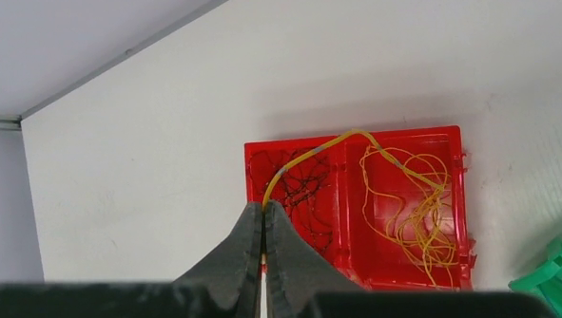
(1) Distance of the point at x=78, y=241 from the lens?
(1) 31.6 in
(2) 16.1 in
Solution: 1
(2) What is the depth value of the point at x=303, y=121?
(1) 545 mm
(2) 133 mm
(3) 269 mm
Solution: 1
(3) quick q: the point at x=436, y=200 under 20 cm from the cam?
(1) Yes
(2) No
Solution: 2
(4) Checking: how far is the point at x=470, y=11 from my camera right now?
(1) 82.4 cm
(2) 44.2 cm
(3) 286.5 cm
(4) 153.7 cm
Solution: 2
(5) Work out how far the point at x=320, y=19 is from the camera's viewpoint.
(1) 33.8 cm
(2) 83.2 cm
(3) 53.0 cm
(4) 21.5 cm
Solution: 3
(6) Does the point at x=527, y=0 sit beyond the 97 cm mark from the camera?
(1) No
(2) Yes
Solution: 1
